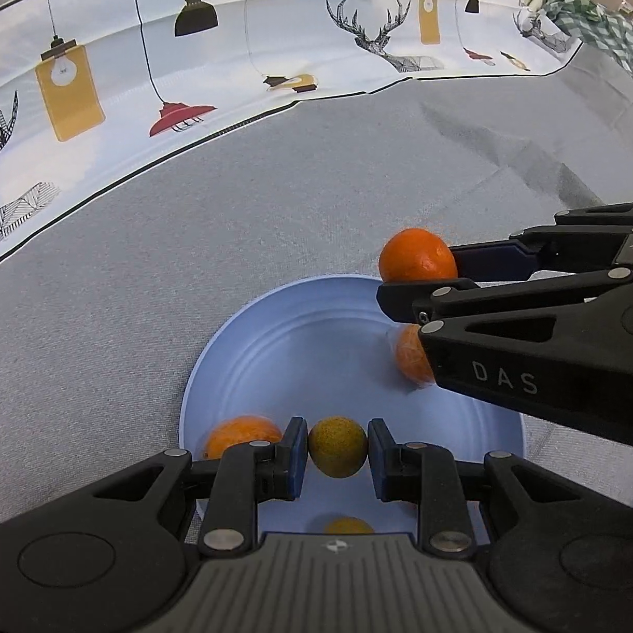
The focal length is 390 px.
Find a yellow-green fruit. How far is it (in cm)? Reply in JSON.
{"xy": [337, 440], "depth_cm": 13.6}
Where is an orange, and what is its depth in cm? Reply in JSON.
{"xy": [411, 360], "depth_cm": 22.5}
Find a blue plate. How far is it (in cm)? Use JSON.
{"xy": [308, 351], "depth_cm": 24.0}
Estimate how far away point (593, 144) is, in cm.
51.7
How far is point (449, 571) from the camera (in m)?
0.052
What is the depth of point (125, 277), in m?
0.248
